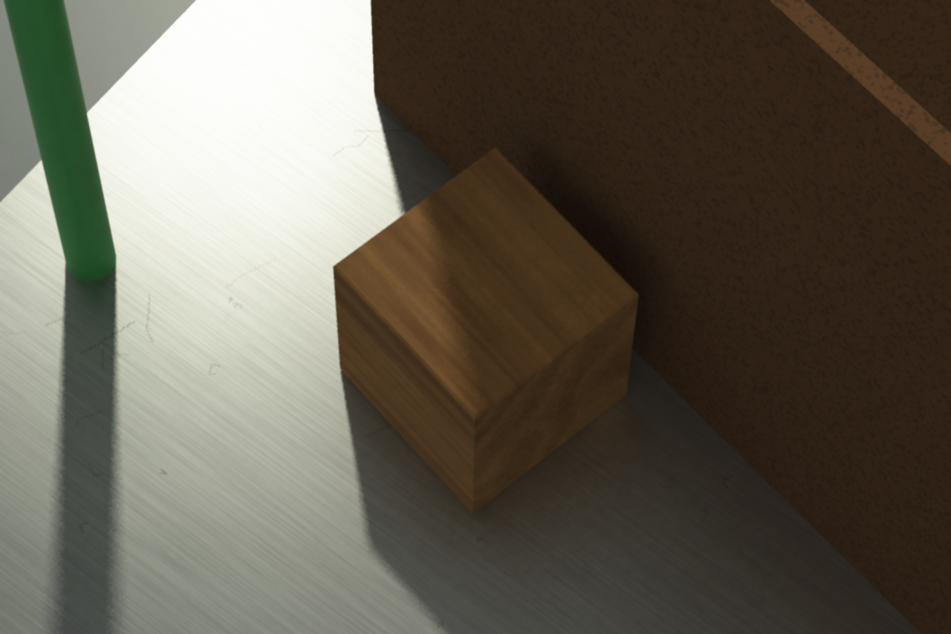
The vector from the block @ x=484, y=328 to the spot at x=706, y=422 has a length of 7 cm.
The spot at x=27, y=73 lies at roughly 62 cm from the camera.
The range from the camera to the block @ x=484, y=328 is 64 cm.
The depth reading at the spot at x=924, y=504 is 62 cm.
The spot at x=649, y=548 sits 67 cm from the camera.
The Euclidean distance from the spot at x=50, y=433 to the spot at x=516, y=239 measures 12 cm.
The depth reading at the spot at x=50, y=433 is 68 cm.
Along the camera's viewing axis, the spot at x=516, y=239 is 64 cm out.
